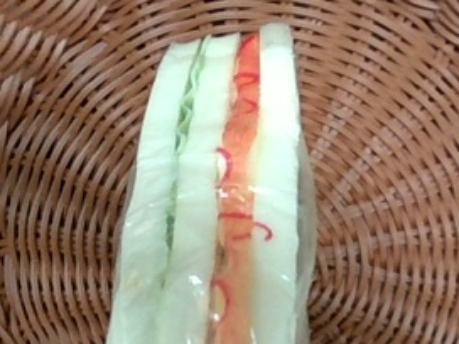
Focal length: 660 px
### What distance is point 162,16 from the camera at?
approx. 0.257 m

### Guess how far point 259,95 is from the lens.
approx. 0.203 m

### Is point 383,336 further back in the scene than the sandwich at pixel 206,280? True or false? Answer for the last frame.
true

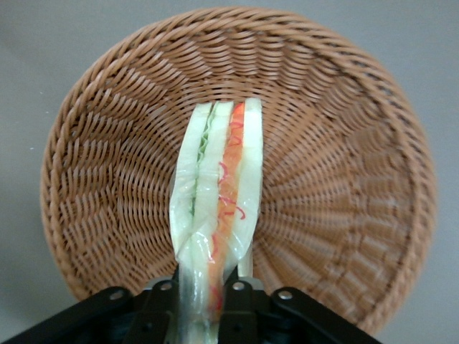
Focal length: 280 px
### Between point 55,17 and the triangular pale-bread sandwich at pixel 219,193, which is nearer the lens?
the triangular pale-bread sandwich at pixel 219,193

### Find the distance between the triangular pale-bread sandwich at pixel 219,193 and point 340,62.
approx. 0.118 m

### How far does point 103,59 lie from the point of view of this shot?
approx. 0.189 m

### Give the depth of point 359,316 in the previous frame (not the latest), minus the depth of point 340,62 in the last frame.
0.077 m

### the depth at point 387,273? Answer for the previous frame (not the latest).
approx. 0.254 m

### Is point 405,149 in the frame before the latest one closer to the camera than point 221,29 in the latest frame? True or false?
false

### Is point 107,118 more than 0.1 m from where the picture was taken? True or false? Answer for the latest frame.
true

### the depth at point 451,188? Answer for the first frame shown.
approx. 0.248 m

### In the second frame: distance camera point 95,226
approx. 0.246 m

